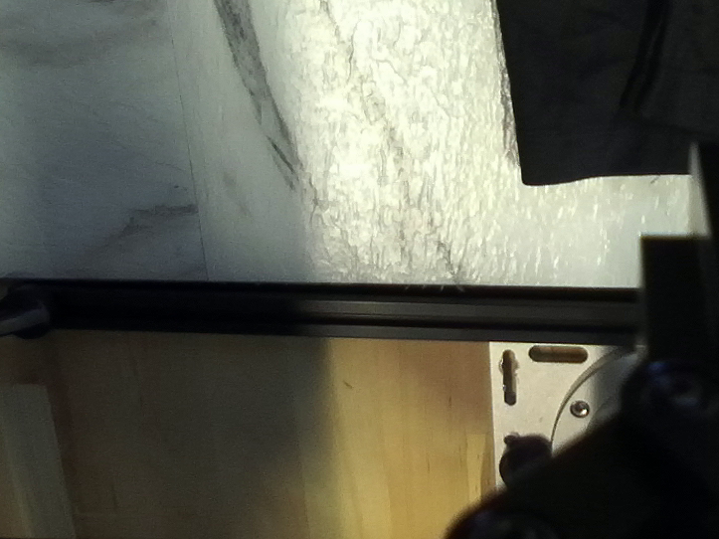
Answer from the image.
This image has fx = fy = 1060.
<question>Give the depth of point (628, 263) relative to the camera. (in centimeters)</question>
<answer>50.0 centimeters</answer>
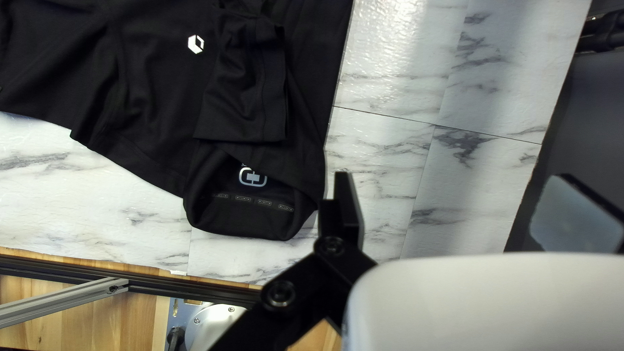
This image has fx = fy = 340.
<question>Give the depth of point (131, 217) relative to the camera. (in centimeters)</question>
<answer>47.8 centimeters</answer>
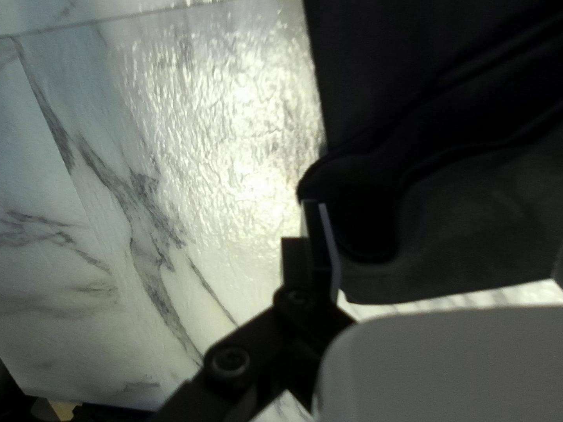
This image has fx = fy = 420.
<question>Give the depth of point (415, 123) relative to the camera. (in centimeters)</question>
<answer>19.0 centimeters</answer>
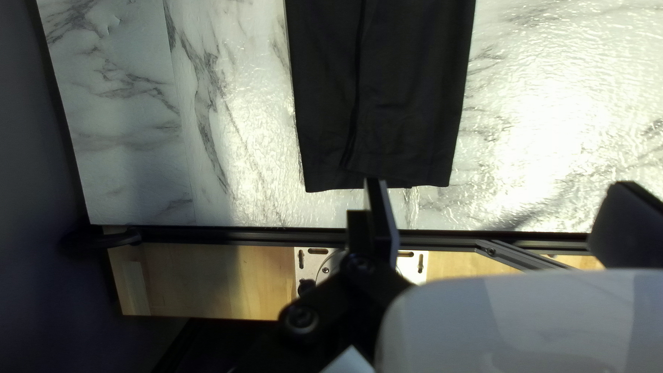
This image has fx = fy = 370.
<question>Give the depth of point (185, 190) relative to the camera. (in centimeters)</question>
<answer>51.8 centimeters</answer>
